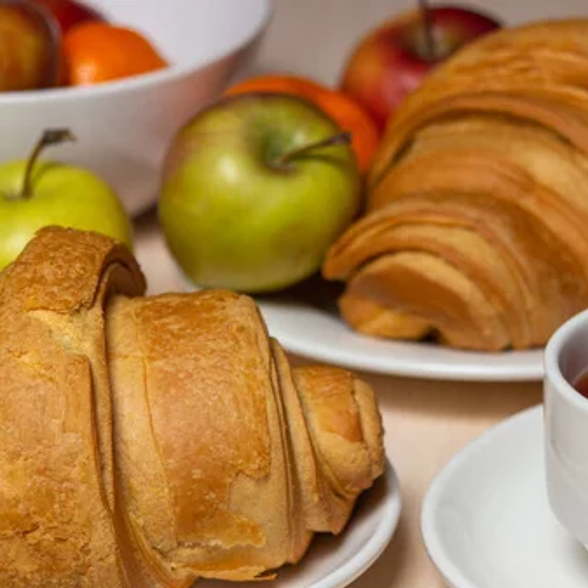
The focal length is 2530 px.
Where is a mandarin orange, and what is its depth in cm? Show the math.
Location: (107, 53)
Endpoints: (63, 53), (166, 61)
Size in pixels = sqrt((166 - 63)^2 + (61 - 53)^2) = 103 px
Real size ≈ 3.5 cm
Distance from the camera = focal length * real size / size in pixels = 2530 * 3.5 / 103 = 86.0 cm
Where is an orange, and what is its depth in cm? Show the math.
Location: (327, 103)
Endpoints: (252, 77), (377, 138)
Size in pixels = sqrt((377 - 252)^2 + (138 - 77)^2) = 139 px
Real size ≈ 4.7 cm
Distance from the camera = focal length * real size / size in pixels = 2530 * 4.7 / 139 = 85.5 cm
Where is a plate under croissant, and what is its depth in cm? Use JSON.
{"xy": [442, 363], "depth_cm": 71.1}
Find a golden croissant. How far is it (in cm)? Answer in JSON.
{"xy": [553, 187], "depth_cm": 73.8}
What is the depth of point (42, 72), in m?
0.82
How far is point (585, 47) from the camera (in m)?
0.77
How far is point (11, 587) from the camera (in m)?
0.59
